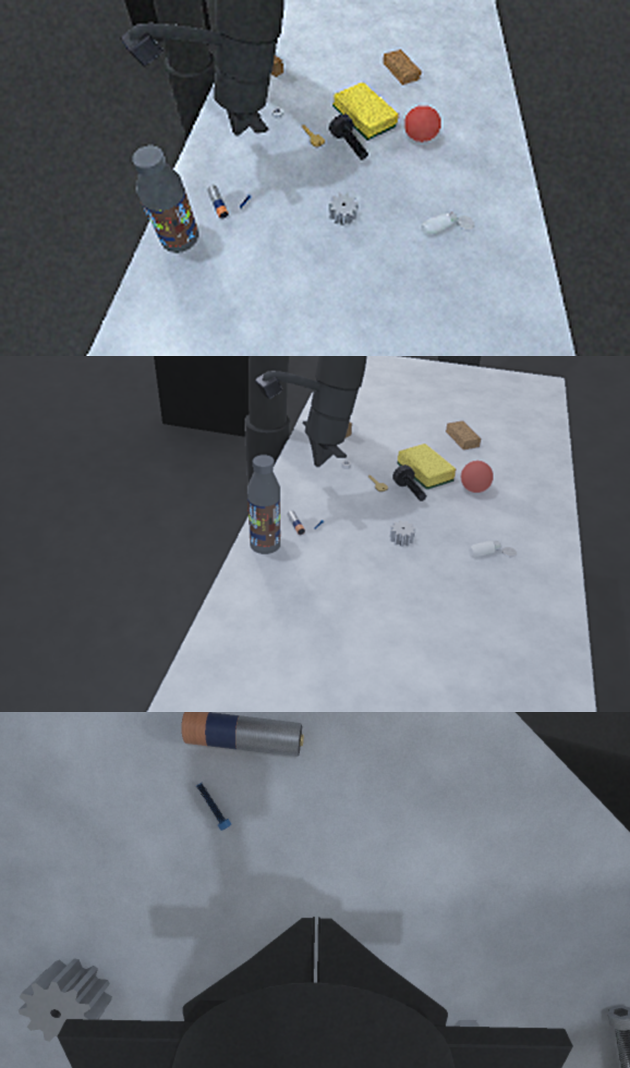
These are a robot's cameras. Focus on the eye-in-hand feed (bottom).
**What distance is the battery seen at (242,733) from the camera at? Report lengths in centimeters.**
roughly 20.4 cm

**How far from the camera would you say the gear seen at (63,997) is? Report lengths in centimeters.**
roughly 25.2 cm

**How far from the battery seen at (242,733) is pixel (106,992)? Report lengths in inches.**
roughly 6.6 in

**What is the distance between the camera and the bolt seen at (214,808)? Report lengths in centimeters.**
roughly 22.7 cm

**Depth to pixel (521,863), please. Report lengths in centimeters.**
roughly 23.5 cm

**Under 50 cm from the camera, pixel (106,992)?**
yes

